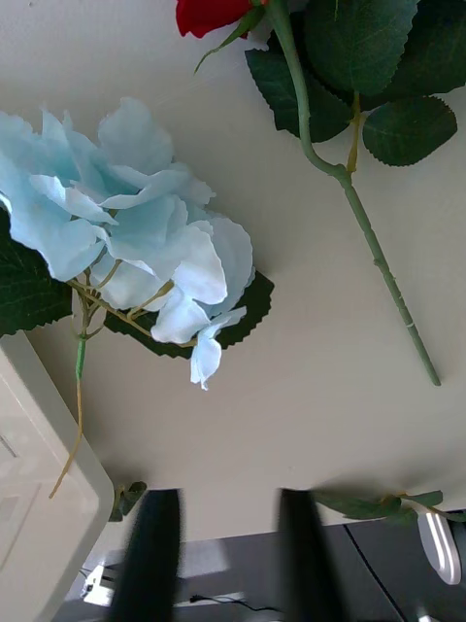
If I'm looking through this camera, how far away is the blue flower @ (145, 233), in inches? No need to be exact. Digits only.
6
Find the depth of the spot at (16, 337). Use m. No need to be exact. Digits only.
0.24
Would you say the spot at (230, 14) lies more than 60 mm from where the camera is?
yes
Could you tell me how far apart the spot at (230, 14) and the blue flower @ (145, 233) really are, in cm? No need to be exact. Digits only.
9
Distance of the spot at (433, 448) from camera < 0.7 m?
yes
